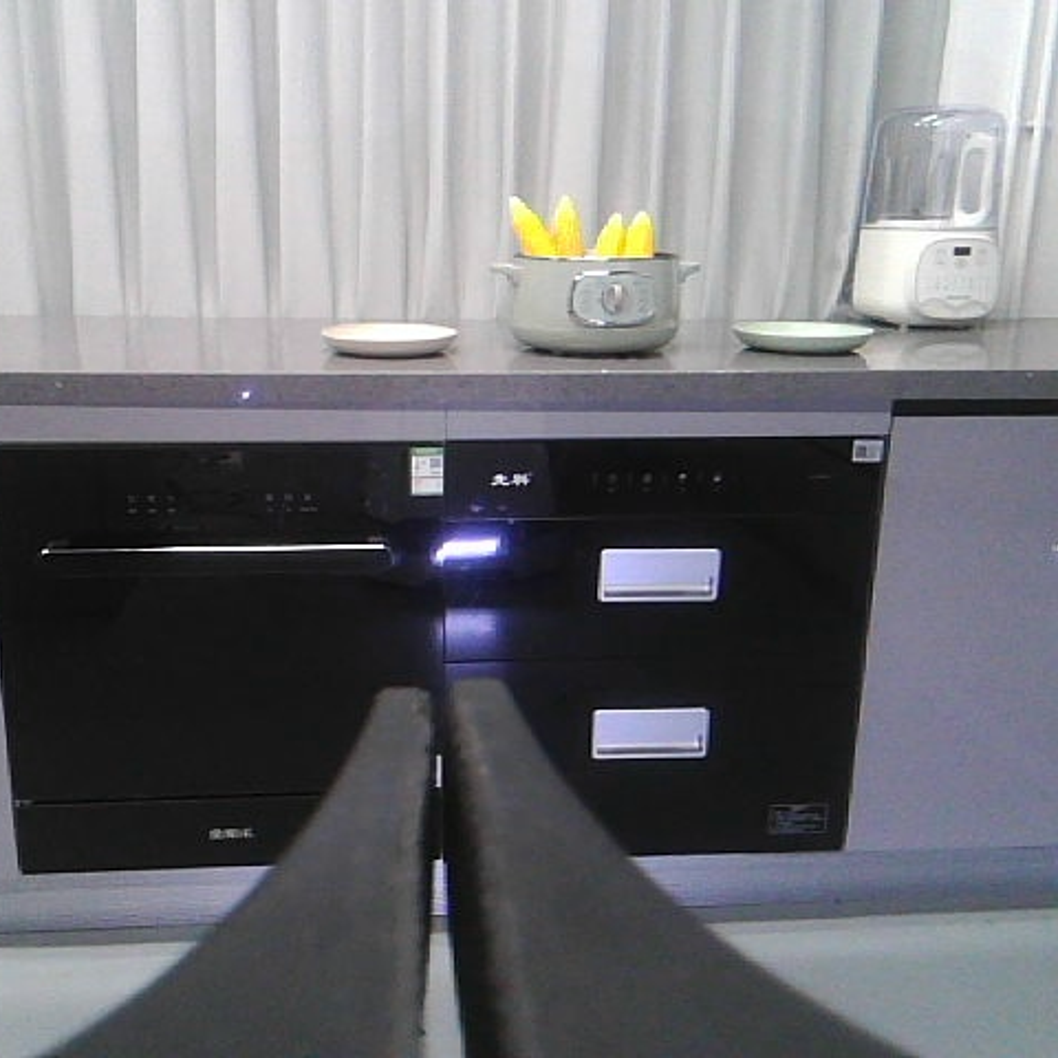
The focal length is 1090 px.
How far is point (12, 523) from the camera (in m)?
1.375
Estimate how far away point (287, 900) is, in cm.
7.6
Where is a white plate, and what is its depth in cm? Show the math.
Position in the image: (360, 340)
Edges: (325, 339), (452, 339)
Apparent span = 452 − 325 = 127 px
Actual span ≈ 17.6 cm
Depth = focal length × actual span ÷ apparent span = 1090 × 17.6 ÷ 127 = 151.1 cm
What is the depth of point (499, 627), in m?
1.471
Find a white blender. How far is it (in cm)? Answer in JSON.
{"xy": [929, 243], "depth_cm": 178.8}
